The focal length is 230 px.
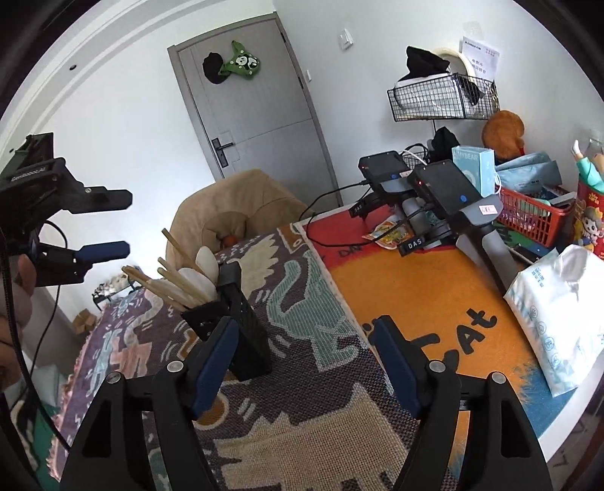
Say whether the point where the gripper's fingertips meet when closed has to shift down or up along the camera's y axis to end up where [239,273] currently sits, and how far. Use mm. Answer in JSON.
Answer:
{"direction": "up", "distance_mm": 23}

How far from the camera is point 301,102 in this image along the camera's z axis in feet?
4.778

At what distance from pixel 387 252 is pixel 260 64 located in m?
1.706

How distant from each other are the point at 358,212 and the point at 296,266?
0.525ft

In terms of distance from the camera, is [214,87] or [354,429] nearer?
[354,429]

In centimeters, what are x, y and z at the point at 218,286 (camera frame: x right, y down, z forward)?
(-7.9, 2.4, 20.2)

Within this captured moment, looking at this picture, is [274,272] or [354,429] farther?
[274,272]

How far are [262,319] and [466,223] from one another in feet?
0.995

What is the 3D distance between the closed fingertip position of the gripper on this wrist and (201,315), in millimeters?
117

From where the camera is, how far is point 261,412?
0.681 ft

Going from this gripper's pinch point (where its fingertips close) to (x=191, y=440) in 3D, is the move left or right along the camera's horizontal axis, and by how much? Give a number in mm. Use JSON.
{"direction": "left", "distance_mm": 33}

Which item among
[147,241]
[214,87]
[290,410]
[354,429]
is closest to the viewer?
[354,429]

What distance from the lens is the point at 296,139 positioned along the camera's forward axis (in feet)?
5.220

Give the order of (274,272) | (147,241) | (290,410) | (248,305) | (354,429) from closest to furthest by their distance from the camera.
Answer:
(354,429) → (290,410) → (248,305) → (274,272) → (147,241)

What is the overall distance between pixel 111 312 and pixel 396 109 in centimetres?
101.5

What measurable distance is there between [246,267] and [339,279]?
215mm

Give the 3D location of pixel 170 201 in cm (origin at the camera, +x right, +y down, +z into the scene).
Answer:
(-106.5, -46.3, 157.8)

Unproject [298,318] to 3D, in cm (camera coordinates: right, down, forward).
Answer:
(-0.9, 8.0, 31.5)

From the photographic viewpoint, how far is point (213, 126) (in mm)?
1393

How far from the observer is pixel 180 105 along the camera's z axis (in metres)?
1.248

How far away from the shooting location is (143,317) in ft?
1.459

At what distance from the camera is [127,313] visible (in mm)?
494

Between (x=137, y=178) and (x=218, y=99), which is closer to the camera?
(x=218, y=99)

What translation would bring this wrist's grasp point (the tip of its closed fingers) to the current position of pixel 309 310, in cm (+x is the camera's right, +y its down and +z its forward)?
(0.5, 3.3, 19.0)

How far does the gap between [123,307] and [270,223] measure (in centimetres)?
52.9

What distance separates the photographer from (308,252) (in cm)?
44.0

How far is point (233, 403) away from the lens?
22.6cm
